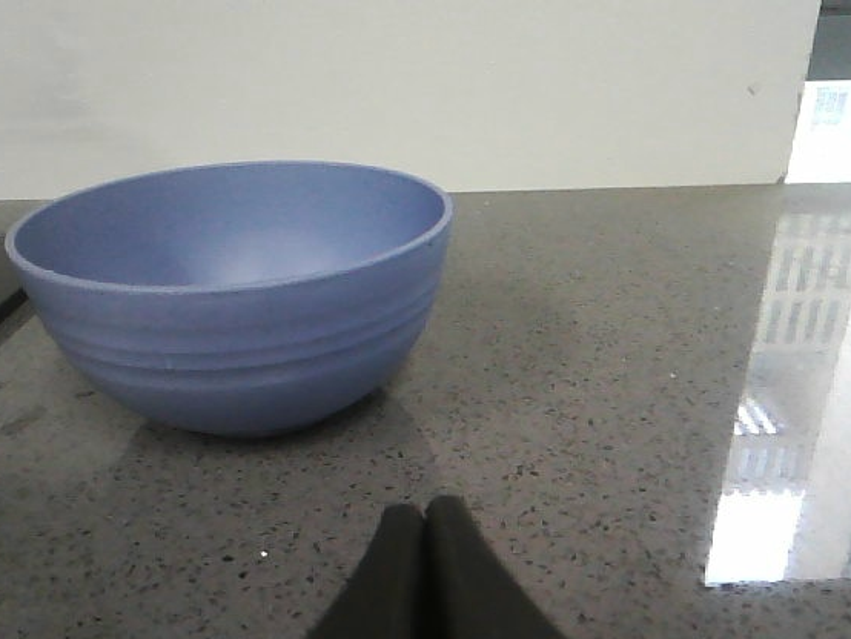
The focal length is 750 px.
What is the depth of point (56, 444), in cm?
27.1
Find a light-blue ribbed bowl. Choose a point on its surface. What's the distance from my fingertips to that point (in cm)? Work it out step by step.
Where the fingertips would meet: at (432, 556), depth ≈ 11.7 cm
Light-blue ribbed bowl: at (231, 294), depth ≈ 20.1 cm
Forward = object depth - fingertip depth = 20.1 - 11.7 = 8.4 cm
Right of the fingertips ≈ -5.3 cm
Down from the fingertips ≈ -4.7 cm
Straight-line distance = √(forward² + right² + down²) = √(8.4² + (-5.3)² + (-4.7)²) = 11.0 cm
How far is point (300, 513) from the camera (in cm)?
23.3
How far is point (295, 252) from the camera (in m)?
0.339
